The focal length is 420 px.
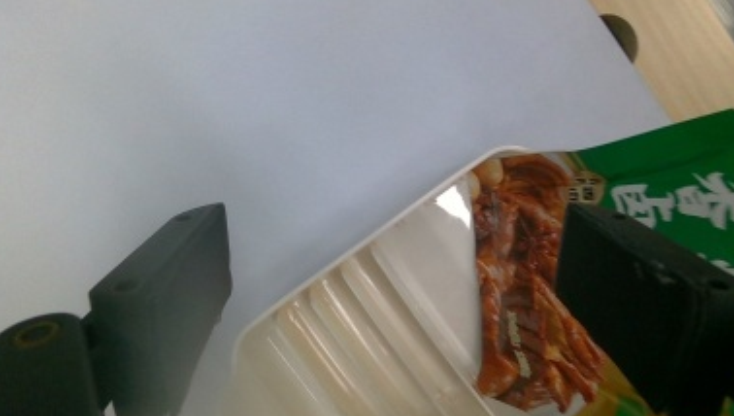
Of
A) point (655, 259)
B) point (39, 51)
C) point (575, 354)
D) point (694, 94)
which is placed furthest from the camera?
point (694, 94)

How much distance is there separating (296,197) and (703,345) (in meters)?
0.255

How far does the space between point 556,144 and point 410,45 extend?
0.420 ft

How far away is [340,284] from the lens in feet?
0.967

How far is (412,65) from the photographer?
0.972 feet

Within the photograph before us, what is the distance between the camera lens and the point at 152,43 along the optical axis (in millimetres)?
281

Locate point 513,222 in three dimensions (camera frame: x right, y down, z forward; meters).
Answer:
(0.093, 0.009, 0.271)

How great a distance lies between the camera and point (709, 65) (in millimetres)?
336

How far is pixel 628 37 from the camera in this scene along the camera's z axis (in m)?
0.330

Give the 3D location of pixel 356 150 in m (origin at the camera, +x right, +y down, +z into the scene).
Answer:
(-0.008, -0.041, 0.298)

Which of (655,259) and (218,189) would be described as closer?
(655,259)

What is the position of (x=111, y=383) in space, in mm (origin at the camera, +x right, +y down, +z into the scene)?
(-41, 28, 67)

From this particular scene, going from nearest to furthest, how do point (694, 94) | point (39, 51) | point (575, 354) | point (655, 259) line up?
point (655, 259), point (575, 354), point (39, 51), point (694, 94)

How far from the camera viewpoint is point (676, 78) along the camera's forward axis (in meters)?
0.335

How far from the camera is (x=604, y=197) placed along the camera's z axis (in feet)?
0.710

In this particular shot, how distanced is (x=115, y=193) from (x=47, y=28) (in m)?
0.120

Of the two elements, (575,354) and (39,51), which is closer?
(575,354)

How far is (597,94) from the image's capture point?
31.0 centimetres

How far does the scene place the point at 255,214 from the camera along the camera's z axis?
0.297 m

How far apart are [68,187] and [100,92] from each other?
7.0 cm

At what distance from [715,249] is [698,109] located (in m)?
0.222

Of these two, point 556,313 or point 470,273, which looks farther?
point 470,273

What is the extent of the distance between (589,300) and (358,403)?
0.245 meters
